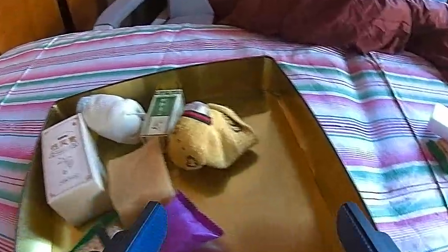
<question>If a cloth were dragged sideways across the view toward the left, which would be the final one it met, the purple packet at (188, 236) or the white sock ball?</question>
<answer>The white sock ball.</answer>
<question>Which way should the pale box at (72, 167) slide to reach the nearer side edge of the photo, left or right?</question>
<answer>Left.</answer>
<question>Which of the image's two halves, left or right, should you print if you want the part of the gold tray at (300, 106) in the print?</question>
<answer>Right.</answer>
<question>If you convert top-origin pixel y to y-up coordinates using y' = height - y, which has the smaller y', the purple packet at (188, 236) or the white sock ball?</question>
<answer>The purple packet.</answer>
